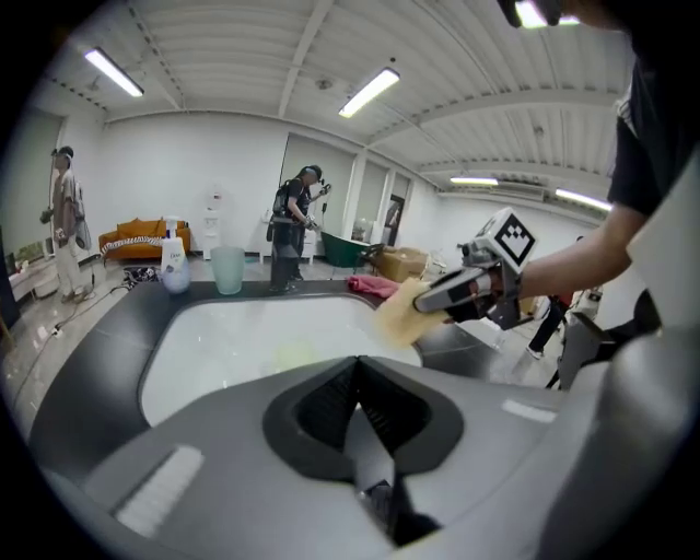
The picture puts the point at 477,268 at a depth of 201 mm.
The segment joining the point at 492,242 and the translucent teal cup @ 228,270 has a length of 478 mm.
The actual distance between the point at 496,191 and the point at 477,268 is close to 5097 mm.
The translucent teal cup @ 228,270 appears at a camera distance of 318 mm.
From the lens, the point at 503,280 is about 170 mm away.
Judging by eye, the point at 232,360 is 201 mm from the camera.
